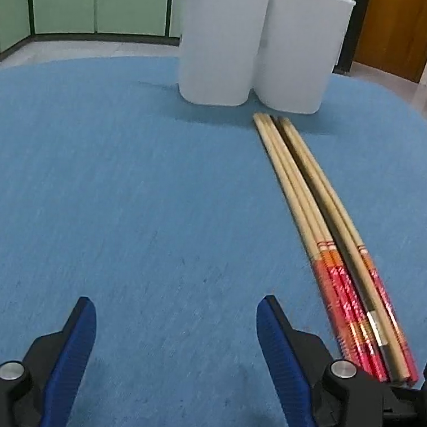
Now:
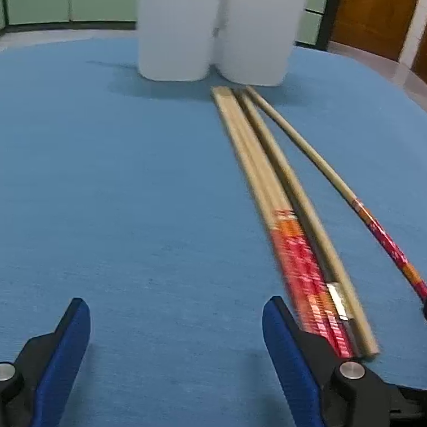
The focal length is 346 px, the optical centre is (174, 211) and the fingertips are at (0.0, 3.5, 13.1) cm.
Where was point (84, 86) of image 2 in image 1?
[125, 106]
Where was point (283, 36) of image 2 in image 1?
[322, 65]
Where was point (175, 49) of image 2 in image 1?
[217, 74]
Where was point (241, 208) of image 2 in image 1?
[283, 238]
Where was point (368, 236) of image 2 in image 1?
[400, 267]
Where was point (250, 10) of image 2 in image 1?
[291, 39]
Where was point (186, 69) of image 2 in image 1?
[228, 95]
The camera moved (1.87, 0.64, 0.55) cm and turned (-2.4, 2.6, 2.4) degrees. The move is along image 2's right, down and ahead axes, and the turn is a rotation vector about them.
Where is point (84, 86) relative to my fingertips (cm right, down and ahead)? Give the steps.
In image 1: (125, 106)
Lens distortion: too large to triangulate
Depth by eye ≈ 28.2 cm
Right of the camera ≈ -7.9 cm
Down from the camera ≈ -11.0 cm
Offset = (right, down, depth) − fingertips = (-7.9, -11.0, 28.2) − (0.0, 3.5, 13.1) = (-7.9, -14.5, 15.1) cm
Between the fingers? no
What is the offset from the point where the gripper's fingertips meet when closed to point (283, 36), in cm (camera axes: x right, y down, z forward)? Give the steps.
In image 1: (322, 65)
Lens distortion: too large to triangulate
Depth by eye ≈ 26.6 cm
Right of the camera ≈ 9.6 cm
Down from the camera ≈ -15.4 cm
Offset = (right, down, depth) − fingertips = (9.6, -15.4, 26.6) − (0.0, 3.5, 13.1) = (9.6, -18.9, 13.5) cm
Between the fingers? no
